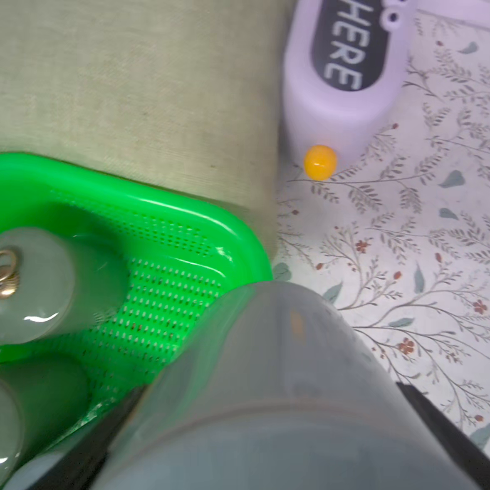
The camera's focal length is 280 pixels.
the small yellow ball located at column 320, row 161 camera range: 25.2 cm.
object width the small yellow ball located at column 320, row 161: 3.0 cm.
